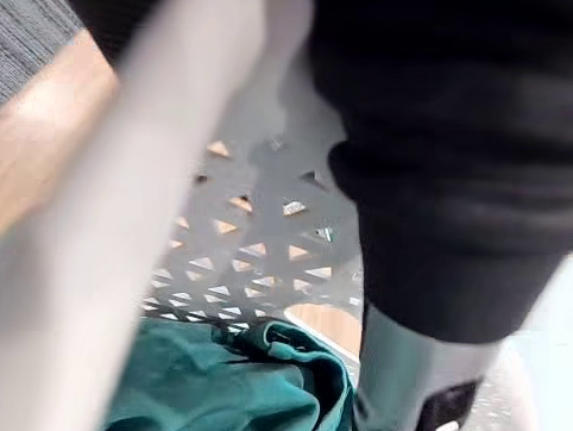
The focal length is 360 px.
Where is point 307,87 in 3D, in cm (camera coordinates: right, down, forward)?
(0.4, -2.1, 6.3)

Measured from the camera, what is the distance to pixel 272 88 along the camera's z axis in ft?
0.220

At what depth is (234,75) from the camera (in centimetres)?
6.4

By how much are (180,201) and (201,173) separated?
21 mm

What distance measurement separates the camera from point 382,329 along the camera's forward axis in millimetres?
81

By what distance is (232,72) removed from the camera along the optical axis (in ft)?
0.208

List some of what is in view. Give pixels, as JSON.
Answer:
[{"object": "teal garment", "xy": [212, 428]}]

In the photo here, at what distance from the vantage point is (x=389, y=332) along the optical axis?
7.9 cm

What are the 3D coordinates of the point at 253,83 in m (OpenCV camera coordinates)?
(-0.006, -0.024, 0.067)

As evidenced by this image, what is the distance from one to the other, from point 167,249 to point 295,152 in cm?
6.8

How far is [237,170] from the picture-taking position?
0.088 m

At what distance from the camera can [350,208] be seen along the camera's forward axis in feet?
0.301

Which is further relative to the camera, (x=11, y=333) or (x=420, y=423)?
(x=420, y=423)

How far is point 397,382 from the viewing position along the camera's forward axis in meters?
0.082

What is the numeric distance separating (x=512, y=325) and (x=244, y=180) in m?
0.069

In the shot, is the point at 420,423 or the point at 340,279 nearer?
the point at 420,423

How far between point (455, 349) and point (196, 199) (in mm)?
75

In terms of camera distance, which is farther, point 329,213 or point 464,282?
point 329,213
